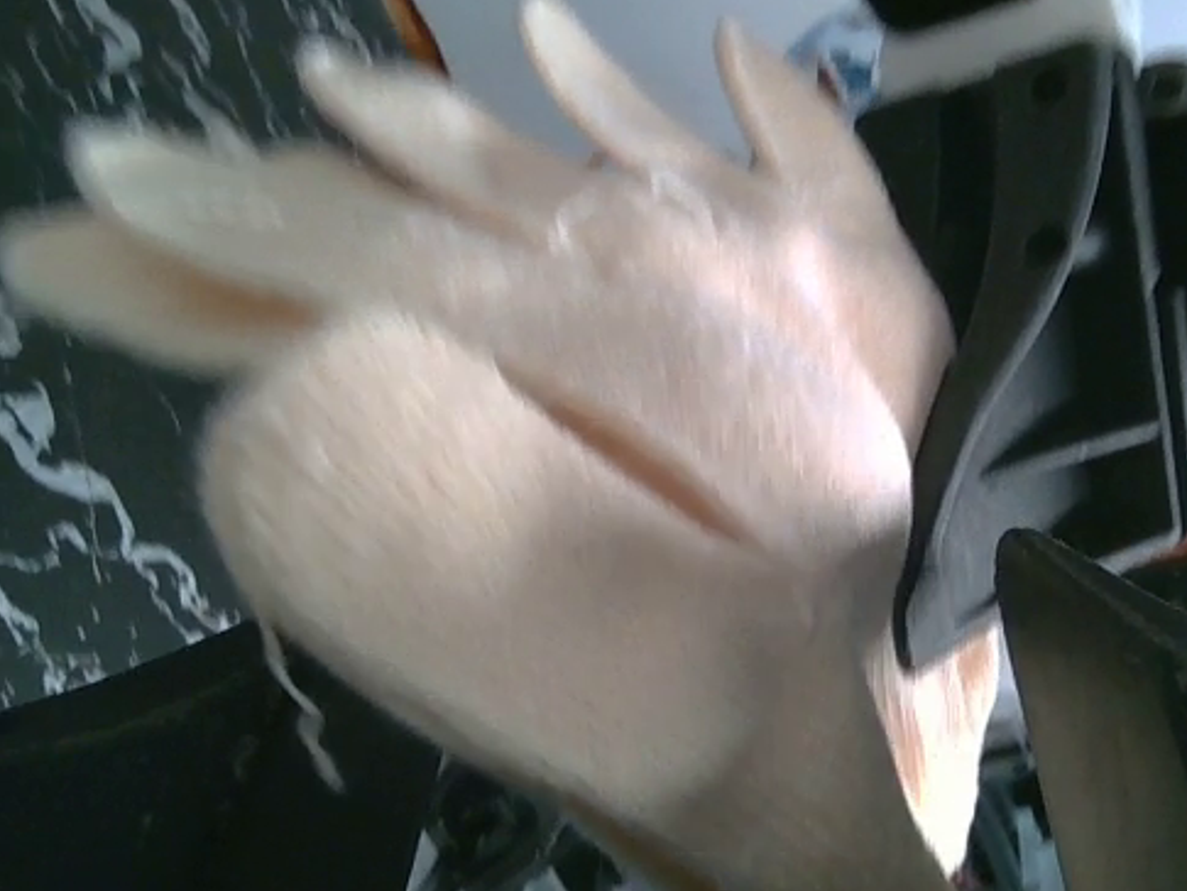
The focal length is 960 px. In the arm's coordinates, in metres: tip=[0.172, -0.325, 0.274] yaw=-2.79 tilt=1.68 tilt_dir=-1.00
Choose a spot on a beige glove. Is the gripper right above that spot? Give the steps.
Beige glove: at (554, 468)
Going straight down, the gripper lands at: (735, 549)
Gap right in the picture ~ -0.047 m
Gap up in the picture ~ -0.035 m (as if seen from straight overhead; perspective puts the point's pixel above the landing spot)
Picture right, in the arm's axes = (cos(yaw), sin(yaw)) = (cos(-2.79), sin(-2.79)) = (-0.939, -0.344)
Picture up, in the arm's axes = (-sin(yaw), cos(yaw)) = (0.344, -0.939)
Move = gap right * picture right + gap up * picture up = -0.047 * (-0.939, -0.344) + (-0.035) * (0.344, -0.939) = (0.032, 0.049) m
New position = tip + move = (0.172, -0.325) + (0.032, 0.049) = (0.204, -0.276) m
Length of the move = sqrt(0.032**2 + 0.049**2) = 0.059 m
Lined up (within 0.02 m)? 0.059 >= 0.02, so no
